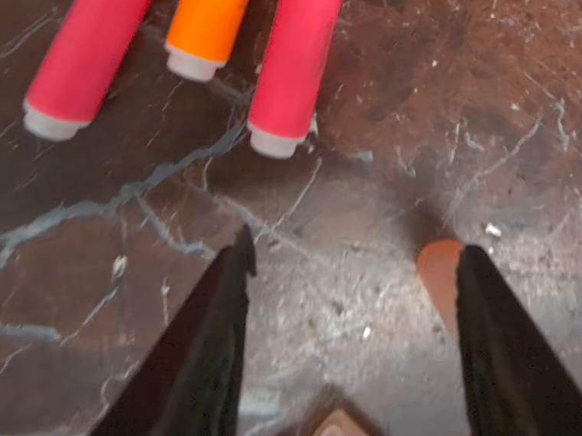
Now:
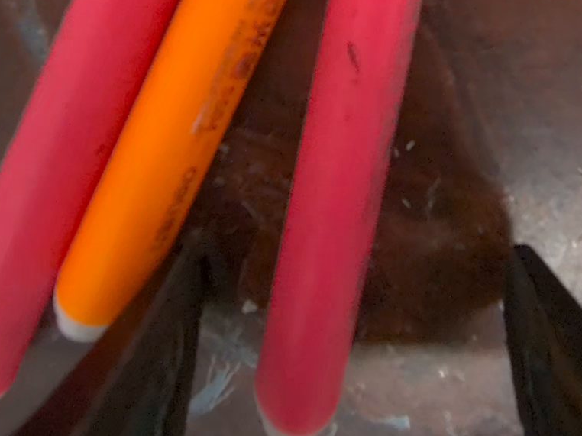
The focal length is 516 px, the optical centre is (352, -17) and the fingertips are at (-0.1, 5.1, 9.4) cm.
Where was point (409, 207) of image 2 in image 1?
out of view
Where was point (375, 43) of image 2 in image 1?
out of view
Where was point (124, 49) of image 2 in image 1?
out of view
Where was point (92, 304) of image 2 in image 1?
[193, 39]
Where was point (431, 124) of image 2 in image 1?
out of view
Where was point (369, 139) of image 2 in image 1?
out of view
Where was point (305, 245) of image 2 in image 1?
[293, 8]
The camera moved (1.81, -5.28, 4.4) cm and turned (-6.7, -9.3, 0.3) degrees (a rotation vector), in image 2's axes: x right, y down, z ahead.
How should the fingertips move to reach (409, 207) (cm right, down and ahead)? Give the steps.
Match in image 1: out of view, so can't triangulate
Estimated depth ≈ 9.7 cm
Right of the camera ≈ 1.1 cm
Down from the camera ≈ 3.9 cm
From the fingertips = (right, down, depth) − fingertips = (1.1, 3.9, 9.7) − (-0.1, 5.1, 9.4) = (1.2, -1.2, 0.3) cm
Between the fingers? maybe
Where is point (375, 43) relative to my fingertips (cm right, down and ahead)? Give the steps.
Match in image 1: out of view, so can't triangulate
Estimated depth ≈ 7.8 cm
Right of the camera = (x − centre x) × depth ÷ focal length = (375 − 352) × 7.8 ÷ 516 = 0.3 cm
Down from the camera = (y − centre y) × depth ÷ focal length = (43 − (-17)) × 7.8 ÷ 516 = 0.9 cm
From the fingertips = (right, down, depth) − fingertips = (0.3, 0.9, 7.8) − (-0.1, 5.1, 9.4) = (0.4, -4.2, -1.6) cm
Between the fingers? no
